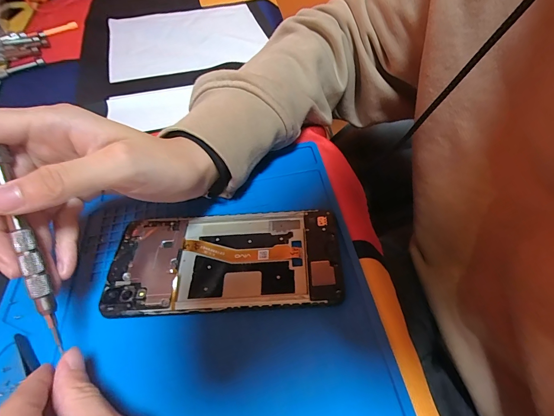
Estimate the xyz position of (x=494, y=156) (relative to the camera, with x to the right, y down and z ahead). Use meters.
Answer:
(0.191, -0.045, 0.267)

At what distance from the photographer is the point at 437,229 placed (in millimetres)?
335

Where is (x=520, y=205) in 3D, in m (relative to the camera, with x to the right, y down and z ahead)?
(0.204, -0.002, 0.253)

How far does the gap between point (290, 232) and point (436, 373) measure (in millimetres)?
259

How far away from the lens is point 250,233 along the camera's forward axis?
228 mm

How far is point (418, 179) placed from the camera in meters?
0.33

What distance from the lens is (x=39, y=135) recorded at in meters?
0.16

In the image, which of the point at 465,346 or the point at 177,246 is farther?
the point at 465,346

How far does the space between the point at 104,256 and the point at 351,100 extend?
0.922 ft

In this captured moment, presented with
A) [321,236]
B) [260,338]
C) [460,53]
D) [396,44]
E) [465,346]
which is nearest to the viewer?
[260,338]

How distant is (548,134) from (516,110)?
0.103ft

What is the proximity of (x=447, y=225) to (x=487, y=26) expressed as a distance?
18.5 centimetres

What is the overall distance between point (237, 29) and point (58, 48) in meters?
0.24

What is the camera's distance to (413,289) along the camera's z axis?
0.37 metres

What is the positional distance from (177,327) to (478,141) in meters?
0.28

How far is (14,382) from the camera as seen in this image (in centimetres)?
18.5

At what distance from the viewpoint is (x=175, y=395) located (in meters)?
0.17

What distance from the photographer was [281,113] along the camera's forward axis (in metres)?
0.24

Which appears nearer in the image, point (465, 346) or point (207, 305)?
point (207, 305)

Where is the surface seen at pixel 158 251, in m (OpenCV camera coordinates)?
(-0.079, 0.030, 0.220)

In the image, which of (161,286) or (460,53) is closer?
(161,286)

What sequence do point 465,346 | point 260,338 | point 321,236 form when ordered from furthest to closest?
point 465,346 > point 321,236 > point 260,338

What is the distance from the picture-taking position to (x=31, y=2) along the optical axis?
567 mm
